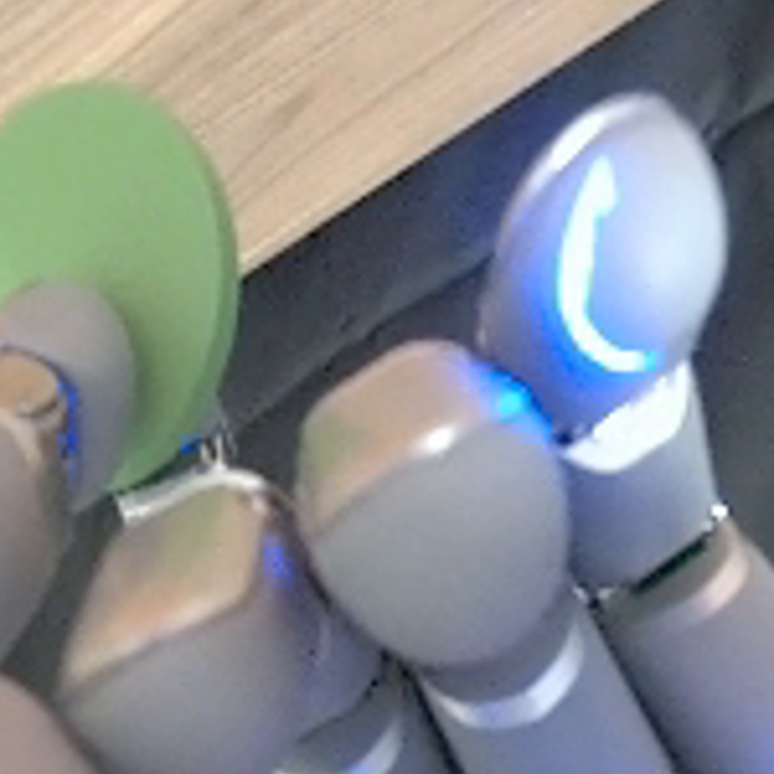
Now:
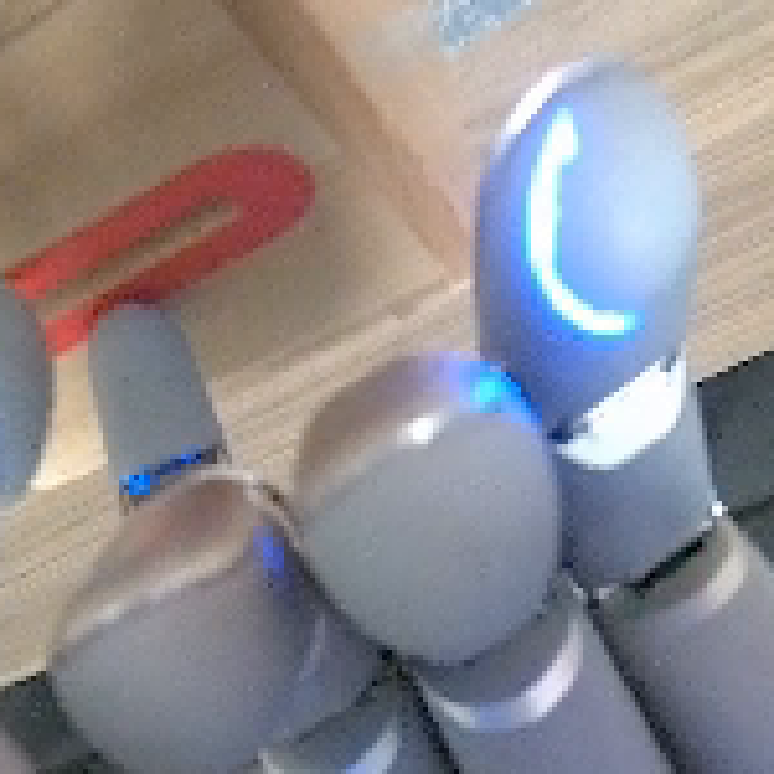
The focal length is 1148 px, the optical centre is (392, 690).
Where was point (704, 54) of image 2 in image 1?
out of view
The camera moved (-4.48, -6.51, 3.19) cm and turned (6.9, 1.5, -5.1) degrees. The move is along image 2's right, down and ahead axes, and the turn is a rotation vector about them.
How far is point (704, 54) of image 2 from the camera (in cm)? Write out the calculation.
In image 1: out of view, so can't triangulate
Depth by eye: about 28.0 cm
